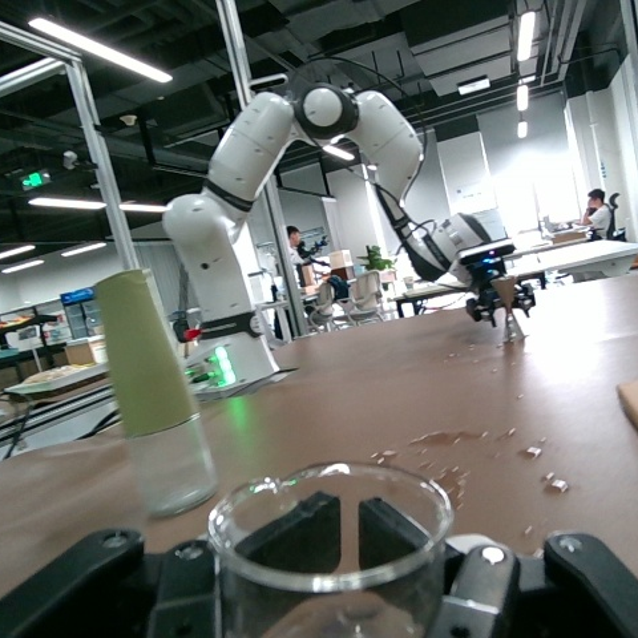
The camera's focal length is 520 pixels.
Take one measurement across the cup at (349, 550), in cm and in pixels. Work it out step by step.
Physical size ≈ 4.6 cm
Opposite edges: (214, 550), (444, 550)
Apparent size = 444 - 214 = 230 px
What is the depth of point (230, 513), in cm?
12.5
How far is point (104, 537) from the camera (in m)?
0.10
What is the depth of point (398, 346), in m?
1.17
